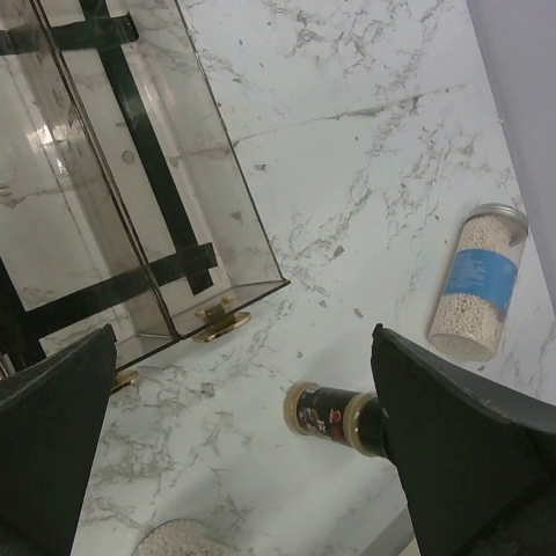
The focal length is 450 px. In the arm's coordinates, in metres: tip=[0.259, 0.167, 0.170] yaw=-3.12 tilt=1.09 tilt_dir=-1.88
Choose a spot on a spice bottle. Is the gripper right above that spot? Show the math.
Spice bottle: pixel (467, 324)
Spot straight below the gripper: (109, 341)
Offset right in the picture: about 0.300 m
Offset up in the picture: about 0.012 m
Picture right, in the arm's axes = (cos(yaw), sin(yaw)) = (cos(-3.12), sin(-3.12)) = (-1.000, -0.022)
Picture up, in the arm's axes = (-sin(yaw), cos(yaw)) = (0.022, -1.000)
Move = offset right * picture right + offset up * picture up = 0.300 * (-1.000, -0.022) + 0.012 * (0.022, -1.000) = (-0.300, -0.019) m
Goal = tip + move = (0.259, 0.167) + (-0.300, -0.019) = (-0.041, 0.148) m
Distance to move = sqrt((-0.300)^2 + (-0.019)^2) = 0.301 m
Lined up (within 0.02 m)? 0.301 >= 0.02, so no
